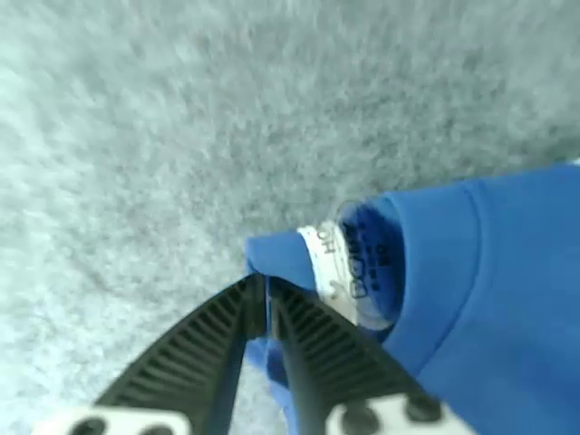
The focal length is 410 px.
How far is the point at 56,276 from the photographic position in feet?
0.449

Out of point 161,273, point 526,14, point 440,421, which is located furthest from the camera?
point 161,273

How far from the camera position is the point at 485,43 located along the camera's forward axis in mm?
113

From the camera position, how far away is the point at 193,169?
12.5 cm

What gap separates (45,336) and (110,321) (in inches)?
0.98

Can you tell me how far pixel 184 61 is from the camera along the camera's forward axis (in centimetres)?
11.7

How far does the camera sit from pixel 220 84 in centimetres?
11.8

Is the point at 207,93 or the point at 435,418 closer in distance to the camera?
the point at 435,418

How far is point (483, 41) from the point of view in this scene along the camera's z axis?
0.370 ft

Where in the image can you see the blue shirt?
[480, 290]

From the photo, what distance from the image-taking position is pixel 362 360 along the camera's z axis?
9.2cm

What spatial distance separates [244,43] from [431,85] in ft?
0.178

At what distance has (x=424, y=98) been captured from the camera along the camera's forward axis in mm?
118

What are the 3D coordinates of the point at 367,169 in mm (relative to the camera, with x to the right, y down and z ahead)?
(24, -15, 124)

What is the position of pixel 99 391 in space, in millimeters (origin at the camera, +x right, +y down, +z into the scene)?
(-69, 63, 149)

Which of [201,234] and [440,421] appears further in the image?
[201,234]

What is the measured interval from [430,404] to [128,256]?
0.100 m

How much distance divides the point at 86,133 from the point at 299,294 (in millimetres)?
80
